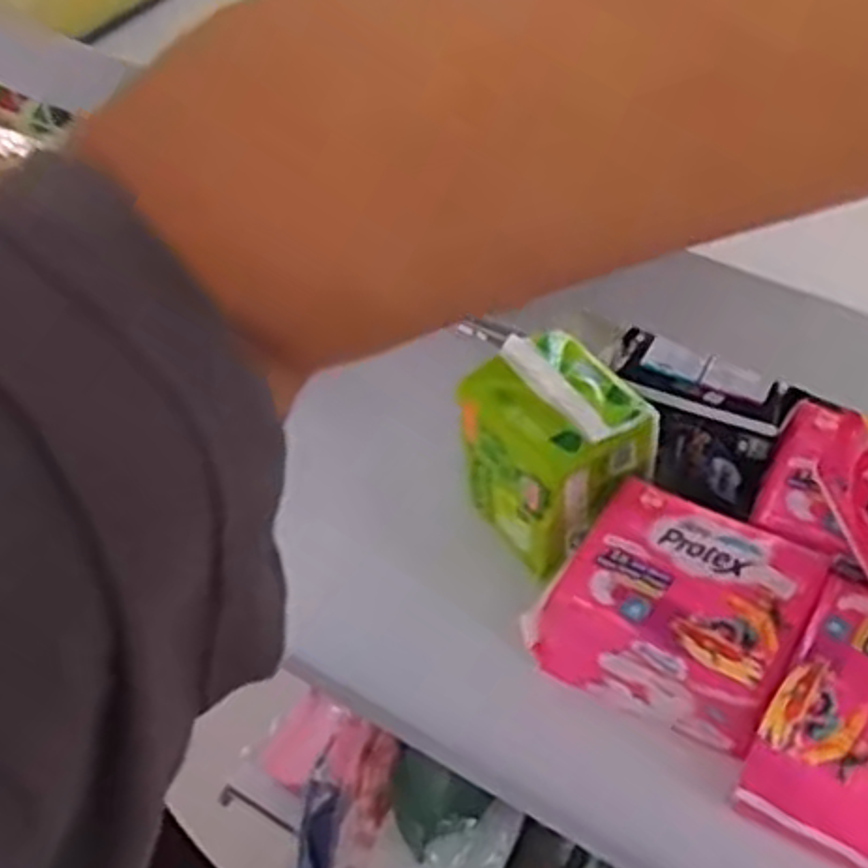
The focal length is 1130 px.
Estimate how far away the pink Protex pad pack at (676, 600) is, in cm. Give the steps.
Opposite edges: (553, 578), (781, 678)
Real size ≈ 13.9 cm
Size in the image = √((781 - 553)² + (678 - 578)²) = 249 px
Depth = focal length × real size / size in the image = 1130 × 13.9 / 249 = 63.1 cm
